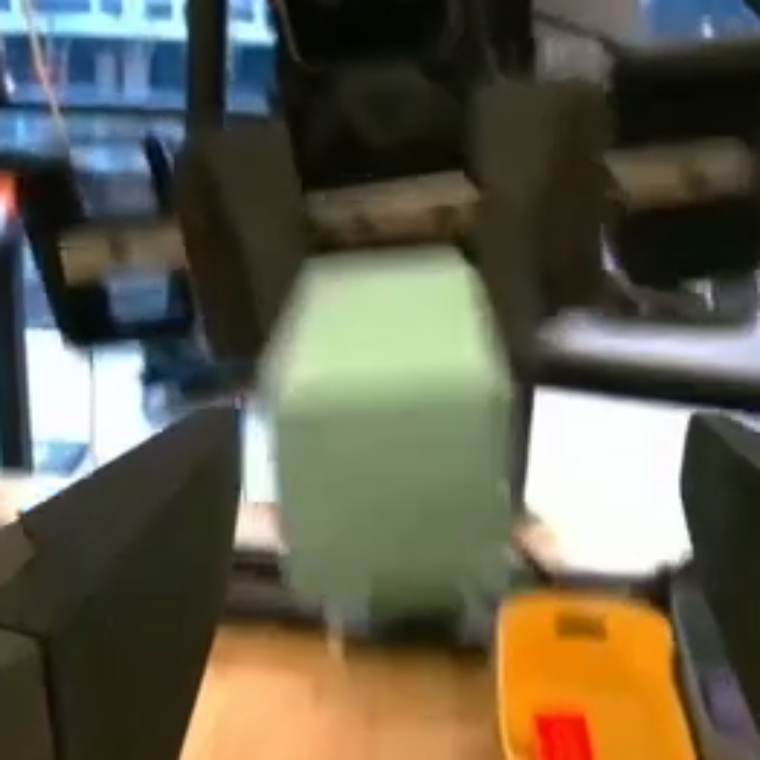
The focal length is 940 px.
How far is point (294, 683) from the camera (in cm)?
59.9
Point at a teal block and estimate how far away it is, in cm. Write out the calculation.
Location: (366, 401)
Opposite edges: (270, 438), (513, 423)
Apparent size = sqrt((513 - 270)^2 + (438 - 423)^2) = 243 px
True size ≈ 3.2 cm
Distance = focal length * true size / apparent size = 940 * 3.2 / 243 = 12.4 cm
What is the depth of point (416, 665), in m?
0.62
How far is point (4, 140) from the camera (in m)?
3.50
